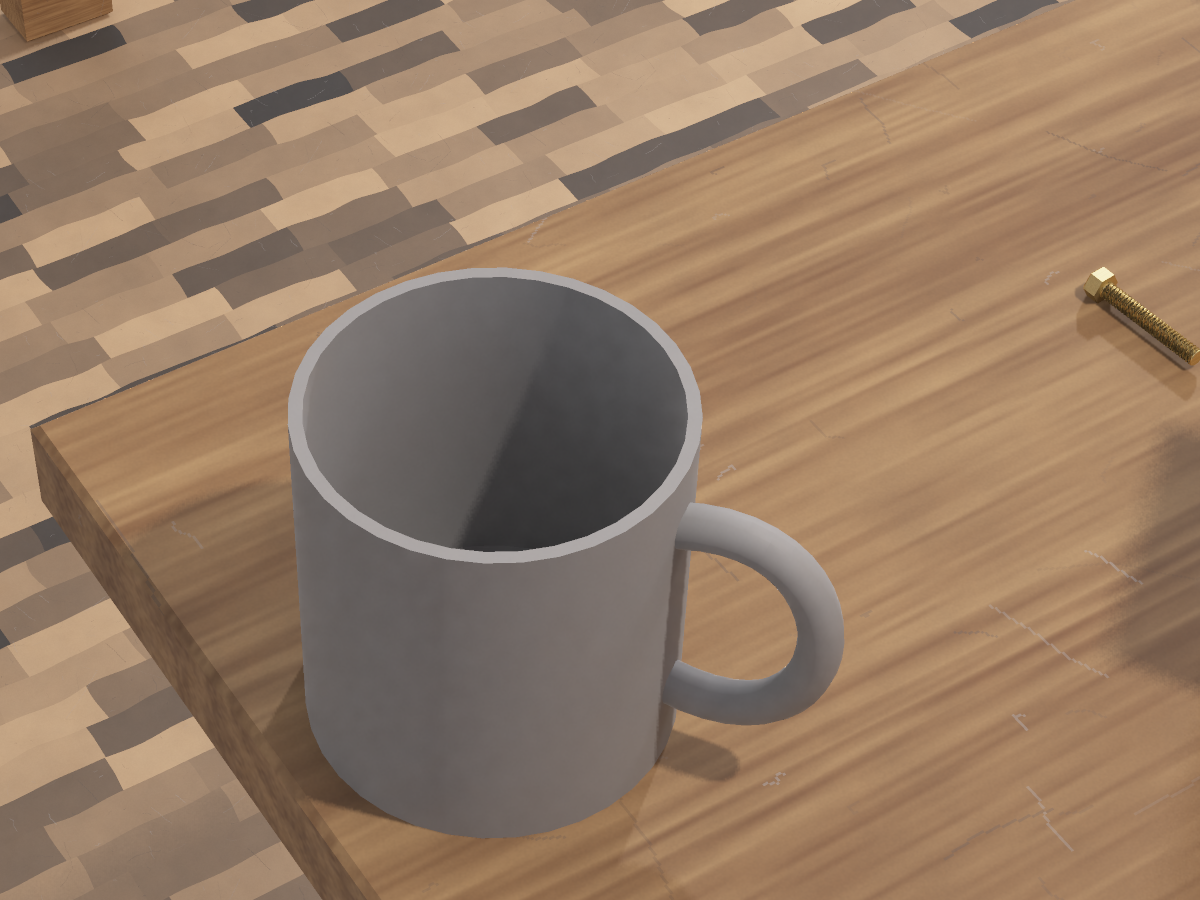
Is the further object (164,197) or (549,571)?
(164,197)

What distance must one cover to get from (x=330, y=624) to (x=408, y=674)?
0.02 meters

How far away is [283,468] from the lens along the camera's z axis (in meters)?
0.69

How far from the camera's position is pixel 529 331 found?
0.62 meters

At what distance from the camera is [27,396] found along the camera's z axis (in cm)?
181.3

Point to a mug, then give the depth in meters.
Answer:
(527, 636), 0.569 meters

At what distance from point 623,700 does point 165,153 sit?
144.0 cm

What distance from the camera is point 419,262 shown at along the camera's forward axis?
1.91m

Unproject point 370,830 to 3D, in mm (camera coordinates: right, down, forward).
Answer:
(-50, 83, 618)

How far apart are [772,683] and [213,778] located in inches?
41.10

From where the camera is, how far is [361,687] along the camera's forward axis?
1.952ft

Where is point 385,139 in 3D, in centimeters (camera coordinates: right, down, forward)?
(-15.2, -22.0, 200.0)

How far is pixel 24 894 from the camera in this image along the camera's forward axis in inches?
61.01

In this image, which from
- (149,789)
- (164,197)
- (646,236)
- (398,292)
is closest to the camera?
(398,292)

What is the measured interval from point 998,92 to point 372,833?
308 mm

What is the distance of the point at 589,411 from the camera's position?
631 mm

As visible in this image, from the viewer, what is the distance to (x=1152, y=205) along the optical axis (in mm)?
771

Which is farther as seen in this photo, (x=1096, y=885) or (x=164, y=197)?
(x=164, y=197)
